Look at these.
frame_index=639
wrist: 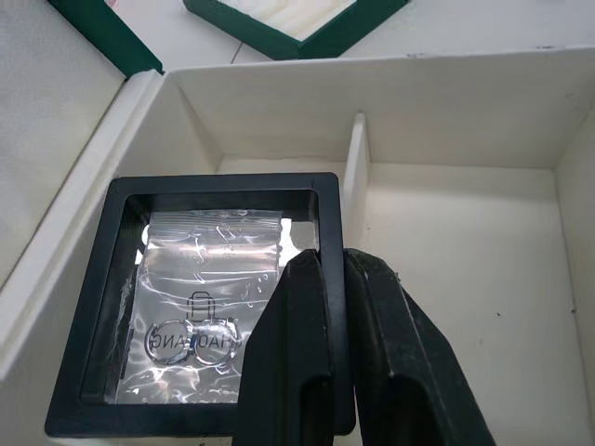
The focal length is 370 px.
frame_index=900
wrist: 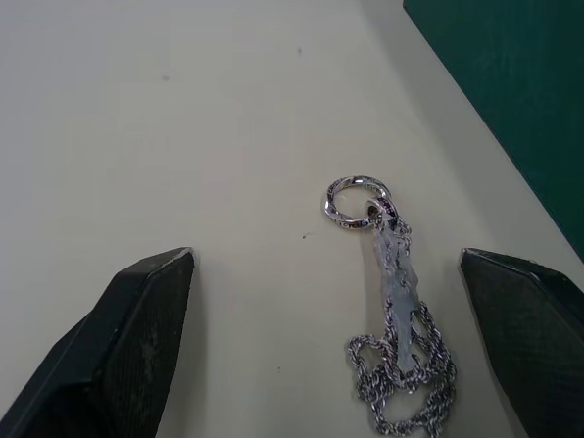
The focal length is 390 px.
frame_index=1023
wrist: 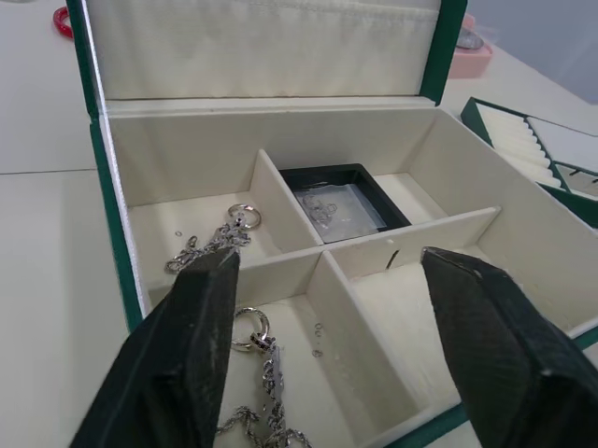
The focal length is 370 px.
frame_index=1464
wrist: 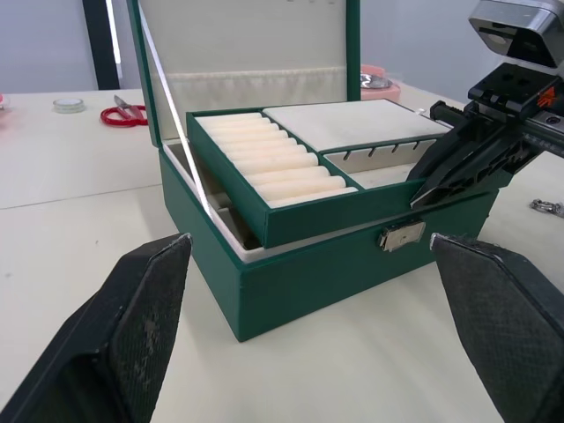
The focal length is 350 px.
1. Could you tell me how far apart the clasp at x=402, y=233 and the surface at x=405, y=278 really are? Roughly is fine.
That's roughly 2 inches.
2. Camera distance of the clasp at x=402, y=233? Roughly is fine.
Estimated at 9 inches.
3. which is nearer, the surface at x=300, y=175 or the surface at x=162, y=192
The surface at x=300, y=175, by the look of it.
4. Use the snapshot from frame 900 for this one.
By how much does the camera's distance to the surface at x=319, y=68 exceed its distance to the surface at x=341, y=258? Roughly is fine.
About 2 inches.
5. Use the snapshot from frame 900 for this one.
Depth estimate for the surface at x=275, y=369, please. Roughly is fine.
I'd estimate 3 inches.
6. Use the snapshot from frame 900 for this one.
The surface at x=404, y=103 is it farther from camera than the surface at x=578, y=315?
Yes
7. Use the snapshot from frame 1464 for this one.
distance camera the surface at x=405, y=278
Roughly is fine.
Depth: 10 inches.
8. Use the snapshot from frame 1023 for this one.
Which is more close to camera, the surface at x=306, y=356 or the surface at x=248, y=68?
The surface at x=306, y=356 is closer.
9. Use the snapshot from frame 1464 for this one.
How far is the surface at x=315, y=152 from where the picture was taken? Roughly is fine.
I'd estimate 9 inches.
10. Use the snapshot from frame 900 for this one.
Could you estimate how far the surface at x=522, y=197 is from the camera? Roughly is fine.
Maybe 5 inches.
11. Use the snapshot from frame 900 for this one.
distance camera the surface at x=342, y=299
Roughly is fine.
Estimated at 4 inches.
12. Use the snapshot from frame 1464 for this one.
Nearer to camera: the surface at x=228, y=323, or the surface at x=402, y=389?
the surface at x=402, y=389
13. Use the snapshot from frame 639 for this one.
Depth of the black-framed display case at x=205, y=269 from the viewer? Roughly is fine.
The depth is 4 inches.
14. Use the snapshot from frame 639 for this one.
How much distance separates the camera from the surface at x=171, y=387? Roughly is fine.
Somewhere near 3 inches.
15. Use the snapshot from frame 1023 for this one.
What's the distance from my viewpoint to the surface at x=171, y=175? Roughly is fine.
8 inches, roughly.
